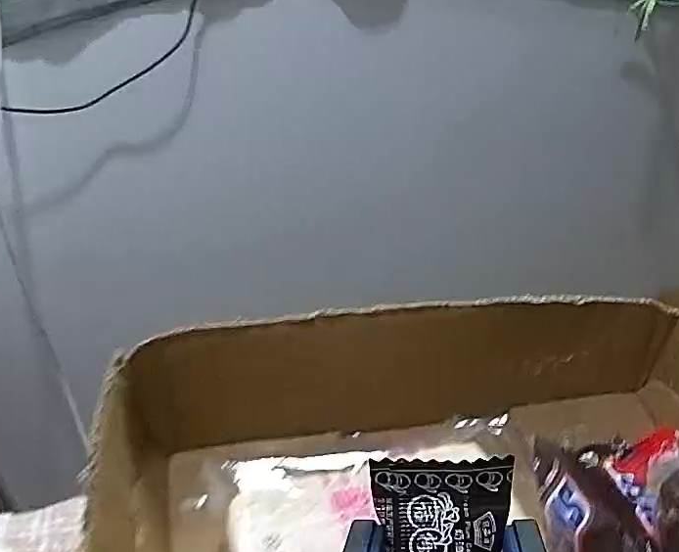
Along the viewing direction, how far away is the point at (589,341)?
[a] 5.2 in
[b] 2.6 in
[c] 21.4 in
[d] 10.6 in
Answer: [d] 10.6 in
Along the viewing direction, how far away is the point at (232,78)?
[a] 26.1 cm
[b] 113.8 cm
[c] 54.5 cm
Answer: [c] 54.5 cm
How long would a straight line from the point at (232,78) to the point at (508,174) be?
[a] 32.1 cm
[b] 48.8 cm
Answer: [a] 32.1 cm
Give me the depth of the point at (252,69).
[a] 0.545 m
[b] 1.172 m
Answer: [a] 0.545 m
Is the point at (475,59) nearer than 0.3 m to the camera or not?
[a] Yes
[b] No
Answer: [b] No
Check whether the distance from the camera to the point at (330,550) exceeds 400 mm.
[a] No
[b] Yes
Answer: [a] No
